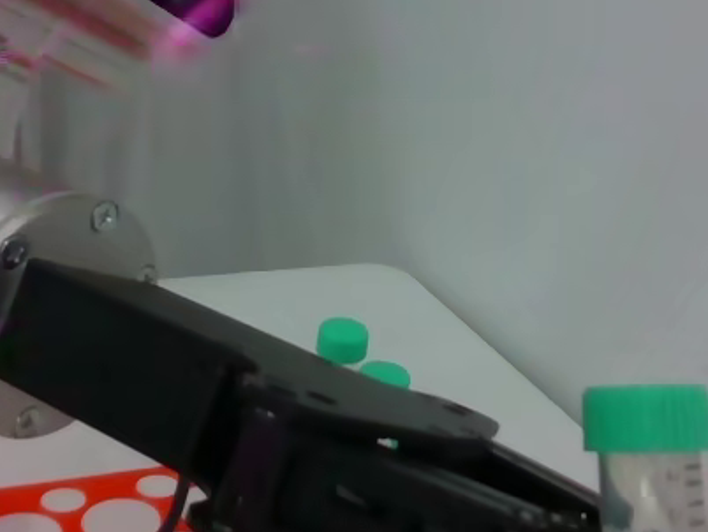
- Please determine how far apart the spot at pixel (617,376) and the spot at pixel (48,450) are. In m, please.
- About 0.320 metres.
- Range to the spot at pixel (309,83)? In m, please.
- Looks like 0.935 metres.
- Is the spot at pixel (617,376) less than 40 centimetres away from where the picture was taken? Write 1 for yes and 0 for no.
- 0
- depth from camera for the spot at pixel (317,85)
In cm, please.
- It's about 92.1 centimetres away.
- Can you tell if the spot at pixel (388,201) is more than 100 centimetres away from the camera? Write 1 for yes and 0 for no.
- 0
